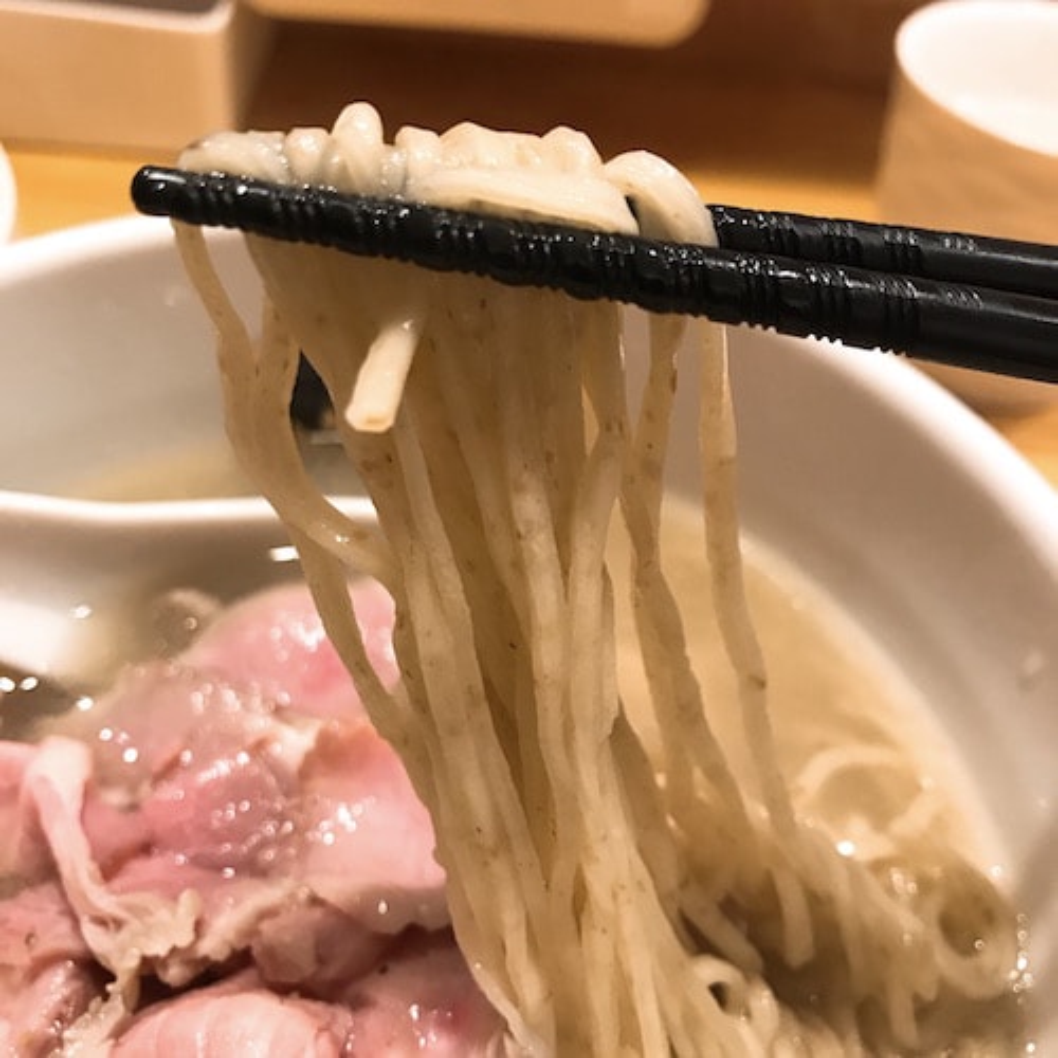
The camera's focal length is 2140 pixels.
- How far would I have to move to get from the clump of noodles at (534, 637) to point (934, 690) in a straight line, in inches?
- They're about 3.7 in apart.
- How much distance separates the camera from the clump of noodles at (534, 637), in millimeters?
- Roughly 249 mm from the viewpoint.
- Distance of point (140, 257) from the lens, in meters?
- 0.343 m or so.
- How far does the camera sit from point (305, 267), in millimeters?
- It's roughly 235 mm from the lens.
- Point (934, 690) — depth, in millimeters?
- The depth is 321 mm.
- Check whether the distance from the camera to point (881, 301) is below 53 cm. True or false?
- True
